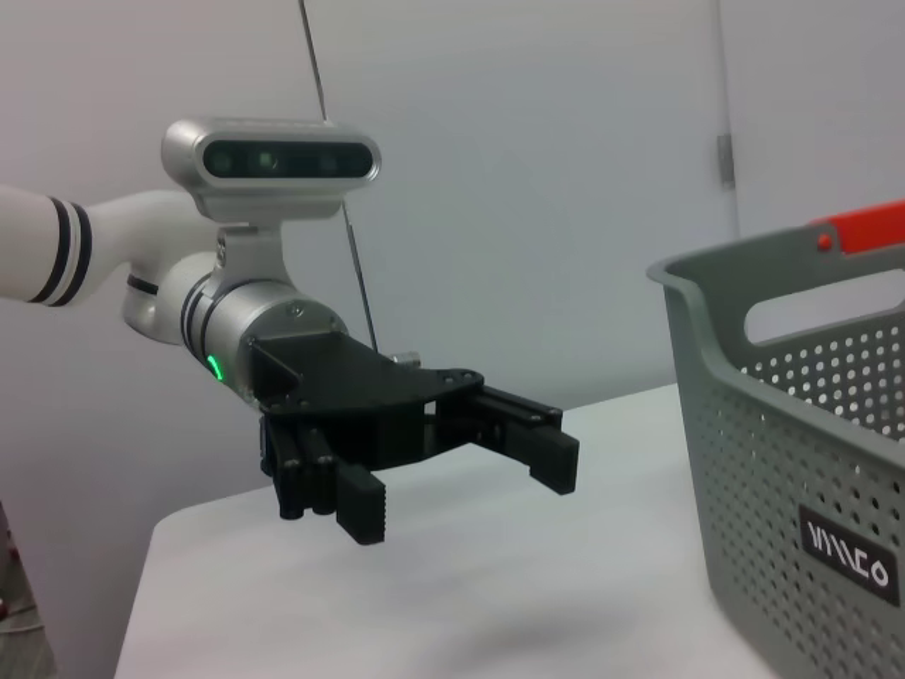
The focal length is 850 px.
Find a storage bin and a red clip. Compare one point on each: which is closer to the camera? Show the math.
Storage bin: pixel (792, 440), depth ≈ 34.9 cm
Red clip: pixel (863, 225), depth ≈ 50.2 cm
Comparison: 34.9 < 50.2
Closer: storage bin
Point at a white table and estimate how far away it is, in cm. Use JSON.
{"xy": [467, 596], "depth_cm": 53.6}
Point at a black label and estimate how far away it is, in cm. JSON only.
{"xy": [849, 556], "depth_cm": 32.9}
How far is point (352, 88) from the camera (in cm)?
75.5
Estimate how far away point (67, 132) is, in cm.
73.4
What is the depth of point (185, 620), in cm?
57.8
